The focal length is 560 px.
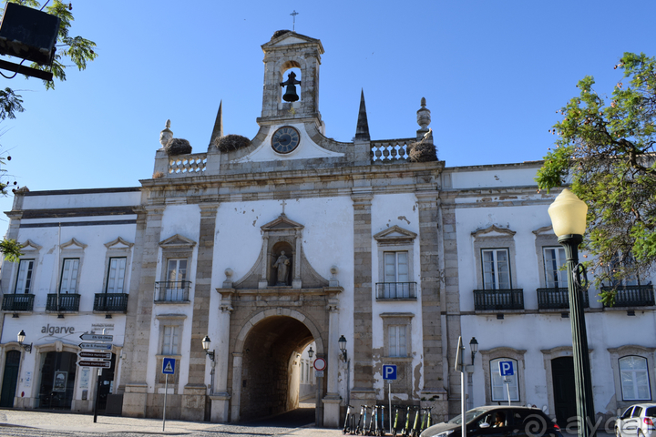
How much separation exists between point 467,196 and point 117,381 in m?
15.0

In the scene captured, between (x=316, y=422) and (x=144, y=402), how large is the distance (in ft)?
21.4

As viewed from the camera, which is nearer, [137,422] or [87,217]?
[137,422]

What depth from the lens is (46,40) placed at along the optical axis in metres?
6.75

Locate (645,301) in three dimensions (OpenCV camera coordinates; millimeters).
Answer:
(10267, 2693, 18280)

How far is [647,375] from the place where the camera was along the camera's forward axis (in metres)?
18.1

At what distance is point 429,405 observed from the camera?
725 inches

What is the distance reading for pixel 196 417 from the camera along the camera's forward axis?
20031 millimetres

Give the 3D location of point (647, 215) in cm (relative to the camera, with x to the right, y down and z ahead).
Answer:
(587, -6, 1037)

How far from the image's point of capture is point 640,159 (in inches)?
426

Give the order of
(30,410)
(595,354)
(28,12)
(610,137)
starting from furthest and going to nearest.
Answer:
(30,410), (595,354), (610,137), (28,12)

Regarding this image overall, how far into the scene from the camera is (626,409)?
57.5 ft

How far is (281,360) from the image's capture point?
86.0ft

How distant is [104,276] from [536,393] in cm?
1685

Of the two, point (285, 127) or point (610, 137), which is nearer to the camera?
point (610, 137)

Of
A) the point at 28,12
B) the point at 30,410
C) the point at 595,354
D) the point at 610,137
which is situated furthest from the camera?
the point at 30,410

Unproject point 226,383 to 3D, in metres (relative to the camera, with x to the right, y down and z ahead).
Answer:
(-3.65, 5.94, 20.24)

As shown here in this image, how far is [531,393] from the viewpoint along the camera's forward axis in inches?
732

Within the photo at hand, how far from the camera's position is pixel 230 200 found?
22.1 meters

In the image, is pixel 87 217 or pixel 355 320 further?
pixel 87 217

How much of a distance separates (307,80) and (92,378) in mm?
14605

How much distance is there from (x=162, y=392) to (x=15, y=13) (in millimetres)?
16664

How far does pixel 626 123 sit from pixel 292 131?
13.9m
